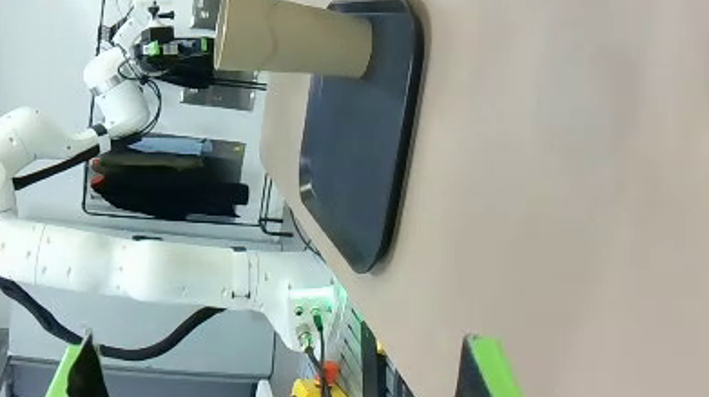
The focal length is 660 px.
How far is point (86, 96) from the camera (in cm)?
447.0
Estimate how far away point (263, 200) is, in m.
4.679
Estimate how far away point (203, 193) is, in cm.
442.7
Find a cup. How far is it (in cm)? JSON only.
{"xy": [271, 35], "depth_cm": 64.1}
